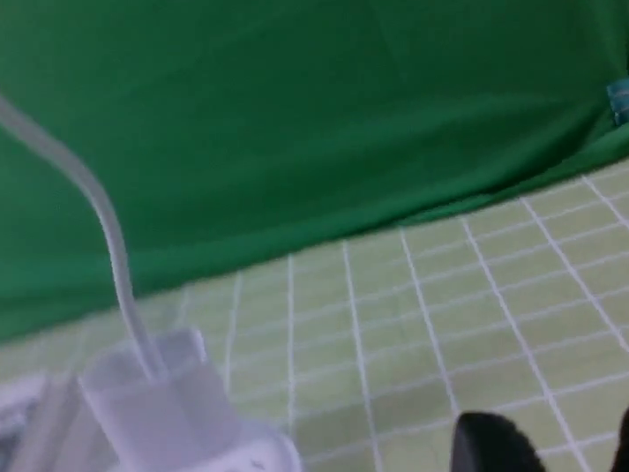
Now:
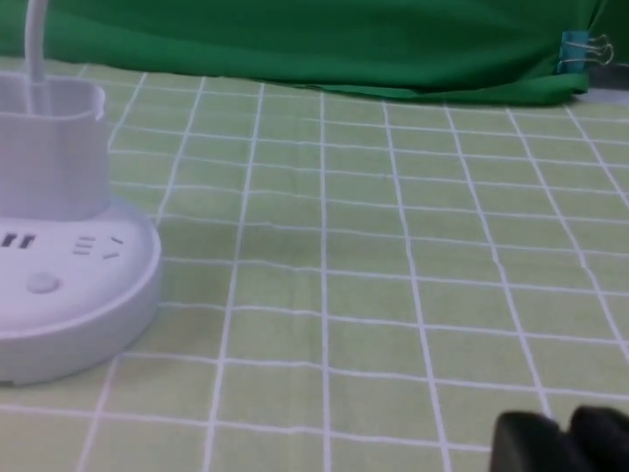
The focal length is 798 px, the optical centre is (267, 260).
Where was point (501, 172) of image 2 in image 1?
[598, 247]
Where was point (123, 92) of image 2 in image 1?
[225, 300]
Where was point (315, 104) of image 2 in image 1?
[397, 243]
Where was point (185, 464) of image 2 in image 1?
out of view
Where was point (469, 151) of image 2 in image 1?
[560, 236]
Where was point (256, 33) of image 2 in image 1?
[321, 202]
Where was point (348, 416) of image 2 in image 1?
out of view
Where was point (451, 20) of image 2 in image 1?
[493, 121]
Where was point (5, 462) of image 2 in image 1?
out of view
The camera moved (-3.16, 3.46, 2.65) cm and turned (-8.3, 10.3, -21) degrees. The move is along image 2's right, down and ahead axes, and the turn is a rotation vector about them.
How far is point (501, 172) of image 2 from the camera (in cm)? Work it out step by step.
Same point in image 1: (598, 247)
Lens distortion: small
Without the rotation = (598, 247) rotated by (8.3, -10.3, 21) degrees = (448, 225)
Shift in x = 448 − 501 = -53 px
Pixels from centre = 448 − 267 = 181 px
Depth = (focal length × move right − pixels from centre × move ahead) / shift = (798 × (-3.16) − 181 × 2.65) / (-53) = (-2521.68 − 479.65) / (-53) = -3001.33 / (-53) = 56.6 cm
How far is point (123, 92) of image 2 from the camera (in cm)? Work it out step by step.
Same point in image 1: (225, 300)
Lens distortion: small
Without the rotation = (225, 300) rotated by (8.3, -10.3, 21) degrees = (90, 141)
Shift in y = 141 − 92 = 49 px
Pixels from centre = 141 − 260 = -119 px
Depth = (focal length × move down − pixels from centre × move ahead) / shift = (798 × 3.46 − (-119) × 2.65) / 49 = (2761.08 − (-315.35)) / 49 = 3076.43 / 49 = 62.8 cm
